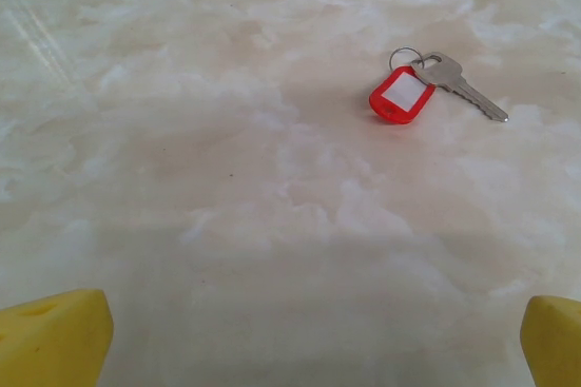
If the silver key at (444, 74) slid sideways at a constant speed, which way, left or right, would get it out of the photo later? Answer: left
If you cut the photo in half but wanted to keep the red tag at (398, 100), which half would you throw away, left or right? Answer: left
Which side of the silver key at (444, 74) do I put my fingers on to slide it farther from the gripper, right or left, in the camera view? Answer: left
